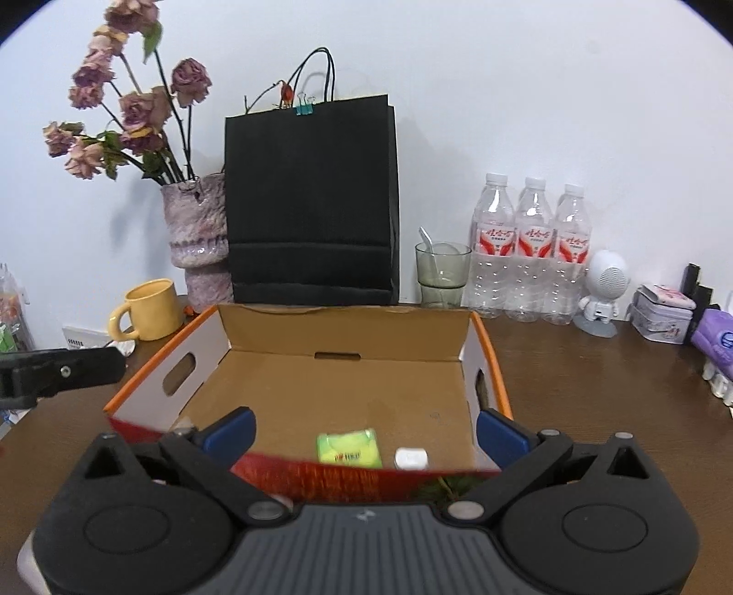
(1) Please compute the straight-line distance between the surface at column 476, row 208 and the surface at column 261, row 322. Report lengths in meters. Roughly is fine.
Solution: 0.35
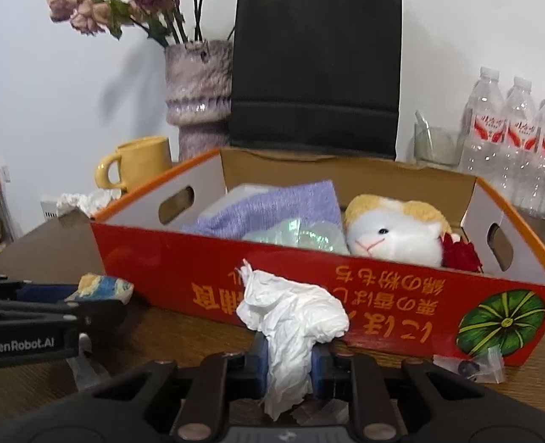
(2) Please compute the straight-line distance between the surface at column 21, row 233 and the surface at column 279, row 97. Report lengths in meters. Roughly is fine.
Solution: 1.54
